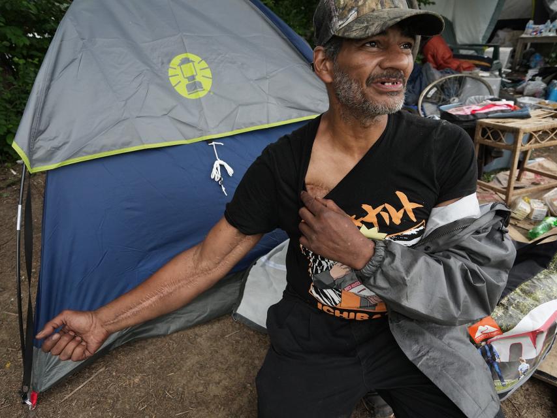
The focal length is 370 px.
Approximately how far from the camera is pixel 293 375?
4.50ft

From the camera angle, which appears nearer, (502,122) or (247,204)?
(247,204)

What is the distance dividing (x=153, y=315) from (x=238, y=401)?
74 cm

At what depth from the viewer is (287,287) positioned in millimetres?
1590

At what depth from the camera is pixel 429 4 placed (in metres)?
6.74

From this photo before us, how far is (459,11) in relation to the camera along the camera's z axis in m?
7.37

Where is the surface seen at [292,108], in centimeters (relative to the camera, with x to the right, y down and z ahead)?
(9, -70, 256)

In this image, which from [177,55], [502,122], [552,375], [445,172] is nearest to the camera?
[445,172]

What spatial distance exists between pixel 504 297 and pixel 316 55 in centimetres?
135

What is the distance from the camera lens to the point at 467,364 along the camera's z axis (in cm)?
118

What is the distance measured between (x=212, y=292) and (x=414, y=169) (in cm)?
158

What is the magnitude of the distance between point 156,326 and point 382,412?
4.44 ft

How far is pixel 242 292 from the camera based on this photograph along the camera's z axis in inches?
91.5

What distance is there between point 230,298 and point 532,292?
165 centimetres

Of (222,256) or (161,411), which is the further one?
(161,411)

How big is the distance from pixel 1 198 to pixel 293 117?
318 cm

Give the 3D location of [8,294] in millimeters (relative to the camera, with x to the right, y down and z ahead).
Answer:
(-1897, 602, 2621)

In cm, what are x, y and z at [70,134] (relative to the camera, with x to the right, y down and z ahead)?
(-106, -38, 190)

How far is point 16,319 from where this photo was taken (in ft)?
7.95

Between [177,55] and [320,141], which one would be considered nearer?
[320,141]

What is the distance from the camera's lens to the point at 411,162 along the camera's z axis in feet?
4.08

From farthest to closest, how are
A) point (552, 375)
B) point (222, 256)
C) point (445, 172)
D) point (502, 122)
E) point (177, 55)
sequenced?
1. point (502, 122)
2. point (177, 55)
3. point (552, 375)
4. point (222, 256)
5. point (445, 172)

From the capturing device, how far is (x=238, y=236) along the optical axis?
1.44 m
